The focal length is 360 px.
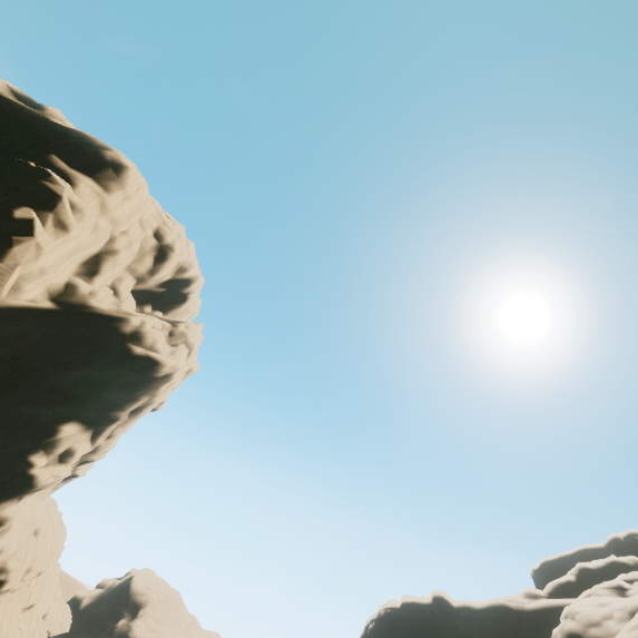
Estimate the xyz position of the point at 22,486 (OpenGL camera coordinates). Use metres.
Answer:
(-23.18, -13.14, -27.80)

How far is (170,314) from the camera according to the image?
36.3m

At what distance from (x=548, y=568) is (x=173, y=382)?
2208 inches

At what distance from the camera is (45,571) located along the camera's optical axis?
116 ft

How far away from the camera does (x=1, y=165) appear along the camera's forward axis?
18.8 metres

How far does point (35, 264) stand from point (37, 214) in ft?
9.92

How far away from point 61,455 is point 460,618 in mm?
42685

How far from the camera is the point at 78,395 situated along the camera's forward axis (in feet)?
92.3

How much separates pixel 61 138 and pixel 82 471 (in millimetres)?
42253

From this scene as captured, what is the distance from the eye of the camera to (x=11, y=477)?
27.3 meters

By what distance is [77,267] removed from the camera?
24.9m

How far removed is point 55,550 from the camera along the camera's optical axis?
3674 centimetres

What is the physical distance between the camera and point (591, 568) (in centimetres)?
3717

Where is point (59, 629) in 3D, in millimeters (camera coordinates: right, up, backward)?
(-31583, -37952, -42768)

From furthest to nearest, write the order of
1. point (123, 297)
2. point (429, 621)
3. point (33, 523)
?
point (429, 621) → point (33, 523) → point (123, 297)

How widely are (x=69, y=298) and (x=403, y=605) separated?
48.6 metres

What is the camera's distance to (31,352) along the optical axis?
24546mm

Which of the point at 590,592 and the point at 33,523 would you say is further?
the point at 33,523

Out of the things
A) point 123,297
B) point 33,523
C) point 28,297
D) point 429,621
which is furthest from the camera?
point 429,621

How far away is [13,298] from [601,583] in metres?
53.6

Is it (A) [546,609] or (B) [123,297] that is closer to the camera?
(B) [123,297]

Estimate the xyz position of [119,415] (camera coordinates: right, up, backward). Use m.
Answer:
(-18.18, -8.92, -32.51)

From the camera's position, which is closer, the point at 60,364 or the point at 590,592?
the point at 60,364
